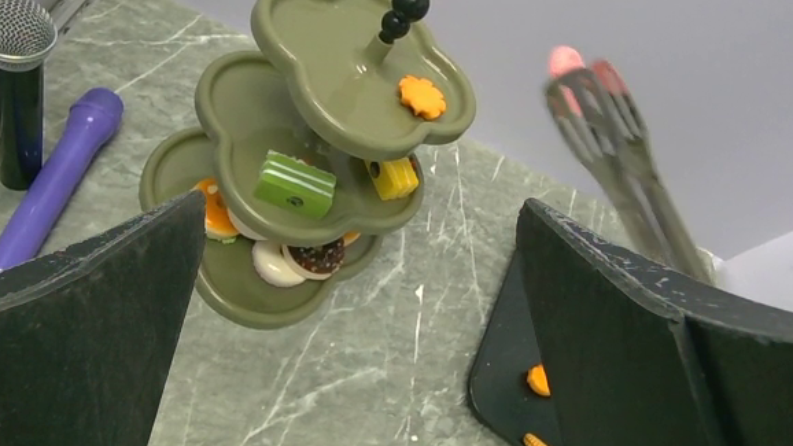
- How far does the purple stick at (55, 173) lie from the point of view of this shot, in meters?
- 0.506m
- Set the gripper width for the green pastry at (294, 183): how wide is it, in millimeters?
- 41mm
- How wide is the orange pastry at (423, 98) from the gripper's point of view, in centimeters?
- 4.5cm
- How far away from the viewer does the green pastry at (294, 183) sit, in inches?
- 18.0in
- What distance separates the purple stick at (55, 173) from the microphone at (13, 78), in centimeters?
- 14.3cm
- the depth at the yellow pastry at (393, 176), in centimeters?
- 52.2cm
